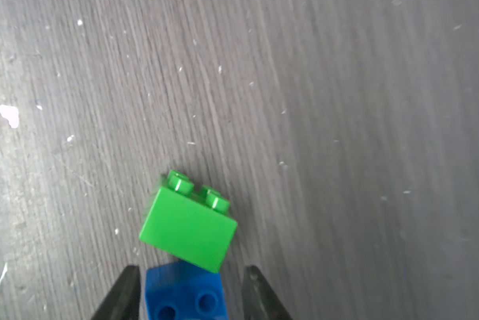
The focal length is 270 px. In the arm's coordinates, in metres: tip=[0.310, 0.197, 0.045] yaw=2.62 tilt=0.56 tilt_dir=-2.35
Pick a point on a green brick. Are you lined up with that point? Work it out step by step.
Green brick: at (189, 227)
Spot straight below the gripper: (201, 275)
Gap right in the picture ≈ -0.005 m
Gap up in the picture ≈ 0.017 m
Picture right, in the arm's axes = (cos(yaw), sin(yaw)) = (cos(2.62), sin(2.62)) = (-0.867, 0.498)
Picture up, in the arm's axes = (-sin(yaw), cos(yaw)) = (-0.498, -0.867)
Move = gap right · picture right + gap up · picture up = -0.005 · (-0.867, 0.498) + 0.017 · (-0.498, -0.867) = (-0.004, -0.017) m
New position = tip + move = (0.310, 0.197) + (-0.004, -0.017) = (0.306, 0.180) m
Distance to move = √((-0.004)² + (-0.017)²) = 0.017 m
Lined up (within 0.02 m)? 0.017 < 0.02, so yes
